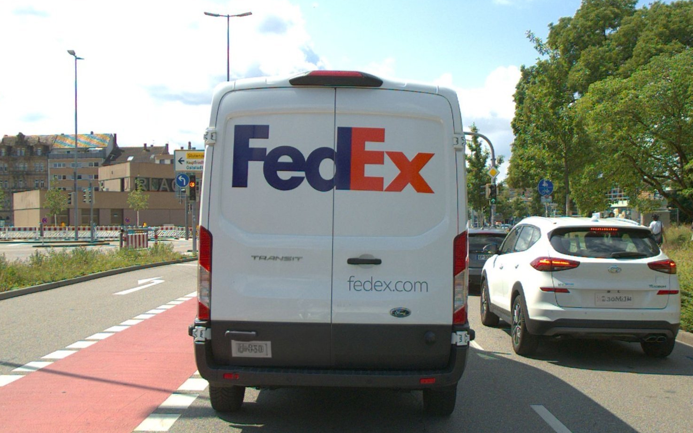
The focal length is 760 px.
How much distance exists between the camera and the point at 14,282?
15.8m

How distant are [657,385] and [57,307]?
1017 centimetres

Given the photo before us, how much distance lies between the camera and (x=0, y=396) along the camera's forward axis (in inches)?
262

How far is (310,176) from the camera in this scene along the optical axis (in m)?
5.27

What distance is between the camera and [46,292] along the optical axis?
52.2ft

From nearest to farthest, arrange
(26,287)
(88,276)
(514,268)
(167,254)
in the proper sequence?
(514,268) < (26,287) < (88,276) < (167,254)

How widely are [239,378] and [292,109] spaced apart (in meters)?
1.82

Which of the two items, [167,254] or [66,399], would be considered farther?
[167,254]

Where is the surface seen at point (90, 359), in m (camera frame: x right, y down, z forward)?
(-2.86, 1.52, 8.50)

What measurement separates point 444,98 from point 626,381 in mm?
3909

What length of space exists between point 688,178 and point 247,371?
30.6m

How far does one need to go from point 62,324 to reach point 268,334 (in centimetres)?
706

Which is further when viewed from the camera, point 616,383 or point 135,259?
point 135,259

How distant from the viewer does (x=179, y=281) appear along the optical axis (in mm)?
19243

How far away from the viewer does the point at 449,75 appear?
5320mm

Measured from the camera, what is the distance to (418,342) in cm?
515

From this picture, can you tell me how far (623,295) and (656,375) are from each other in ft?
3.02

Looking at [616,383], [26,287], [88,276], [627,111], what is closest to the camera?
[616,383]

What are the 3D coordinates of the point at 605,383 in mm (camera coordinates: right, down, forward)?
(2603, 1595, 7557)

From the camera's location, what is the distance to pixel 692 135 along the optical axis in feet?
109

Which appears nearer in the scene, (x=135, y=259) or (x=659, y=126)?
(x=135, y=259)

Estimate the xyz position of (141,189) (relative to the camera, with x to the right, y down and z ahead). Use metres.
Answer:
(-19.70, -2.47, 72.95)

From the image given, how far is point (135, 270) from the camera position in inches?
883
